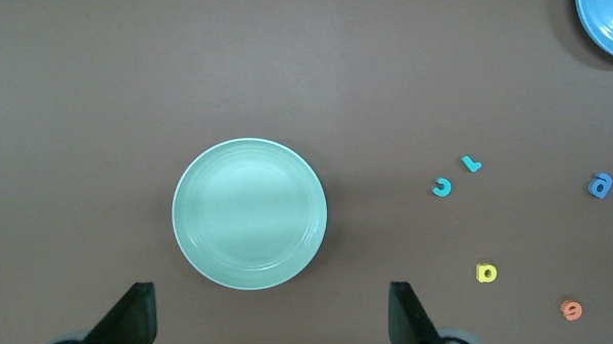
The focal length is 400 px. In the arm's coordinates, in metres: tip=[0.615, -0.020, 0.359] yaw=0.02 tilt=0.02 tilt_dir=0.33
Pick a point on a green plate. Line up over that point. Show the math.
Green plate: at (248, 202)
Going straight down, the gripper lands at: (284, 166)
Offset right in the image ≈ -0.050 m
Offset up in the image ≈ -0.047 m
Image right, in the arm's axes = (cos(yaw), sin(yaw)) = (cos(0.02), sin(0.02)) = (1.000, 0.020)
Image up, in the arm's axes = (-sin(yaw), cos(yaw)) = (-0.020, 1.000)
Move = offset right * image right + offset up * image up = -0.050 * (1.000, 0.020) + (-0.047) * (-0.020, 1.000) = (-0.049, -0.048) m
Goal = tip + move = (0.615, -0.020) + (-0.049, -0.048) = (0.566, -0.068) m
Length of the move = sqrt((-0.049)^2 + (-0.048)^2) = 0.069 m
Lined up to begin with (within 0.02 m)? 0.069 >= 0.02, so no
